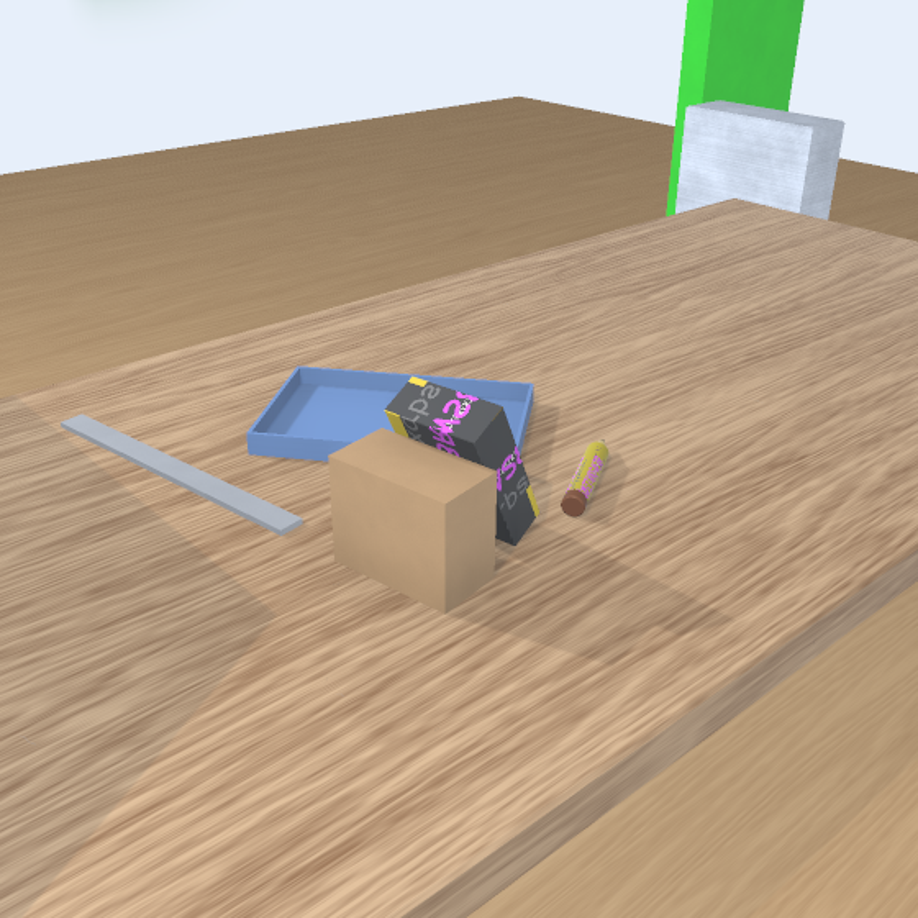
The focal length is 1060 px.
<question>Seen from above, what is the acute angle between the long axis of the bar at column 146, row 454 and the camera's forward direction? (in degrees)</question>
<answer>51 degrees.</answer>
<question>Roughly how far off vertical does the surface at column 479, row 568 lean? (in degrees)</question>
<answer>0 degrees.</answer>
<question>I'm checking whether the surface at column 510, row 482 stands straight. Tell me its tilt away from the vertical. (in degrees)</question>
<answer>0 degrees.</answer>
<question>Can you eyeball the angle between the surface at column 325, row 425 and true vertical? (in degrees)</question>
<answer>90 degrees.</answer>
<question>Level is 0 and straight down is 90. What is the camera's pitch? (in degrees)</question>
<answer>28 degrees.</answer>
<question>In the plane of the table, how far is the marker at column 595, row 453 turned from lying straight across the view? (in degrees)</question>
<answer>72 degrees.</answer>
